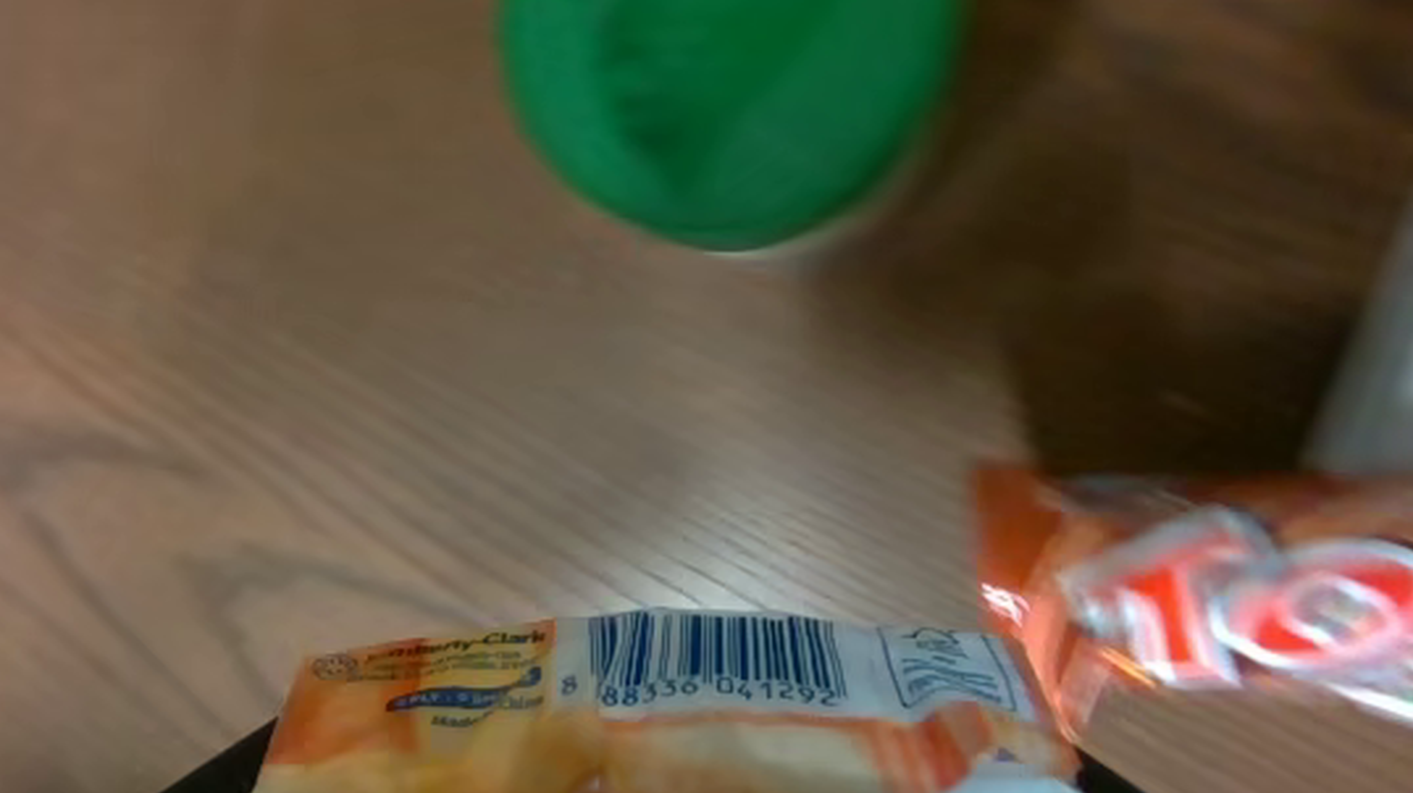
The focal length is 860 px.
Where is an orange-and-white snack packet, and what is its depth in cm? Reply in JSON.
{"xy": [660, 757], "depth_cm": 7.0}
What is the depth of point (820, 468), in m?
0.208
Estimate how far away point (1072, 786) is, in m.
0.068
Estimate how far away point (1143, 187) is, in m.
0.181
